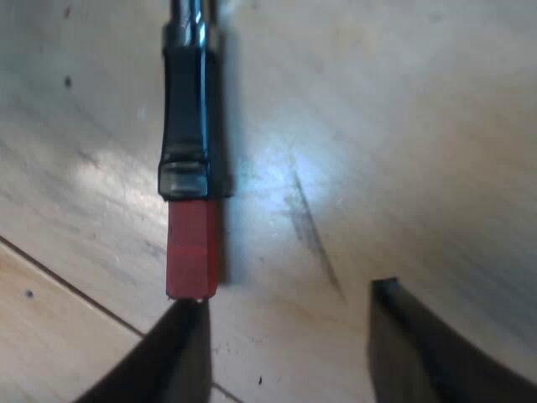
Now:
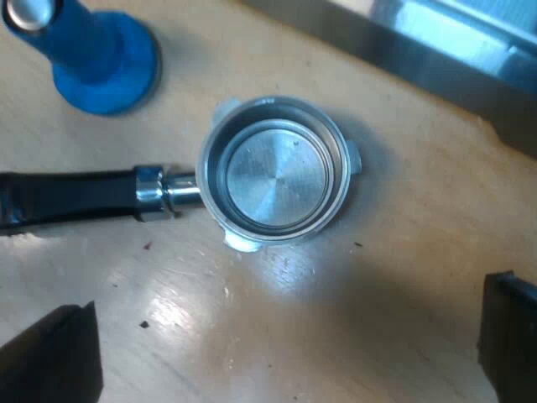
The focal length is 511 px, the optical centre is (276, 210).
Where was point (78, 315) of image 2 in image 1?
on the gripper
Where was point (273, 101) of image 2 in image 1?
out of view
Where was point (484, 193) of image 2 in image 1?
out of view
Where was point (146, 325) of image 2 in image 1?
[67, 80]
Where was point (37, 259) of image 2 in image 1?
out of view
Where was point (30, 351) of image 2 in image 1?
on the gripper
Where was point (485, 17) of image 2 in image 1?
out of view
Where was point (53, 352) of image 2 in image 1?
on the gripper
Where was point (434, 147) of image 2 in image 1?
out of view
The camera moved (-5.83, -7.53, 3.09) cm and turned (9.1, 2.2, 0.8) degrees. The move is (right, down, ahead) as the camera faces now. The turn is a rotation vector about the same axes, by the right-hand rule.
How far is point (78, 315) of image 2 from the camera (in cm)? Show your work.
In image 1: it moves with the camera, so can't triangulate
Estimated depth: about 10.1 cm
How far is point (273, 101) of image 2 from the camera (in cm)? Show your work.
In image 1: out of view, so can't triangulate
Estimated depth: about 20.2 cm
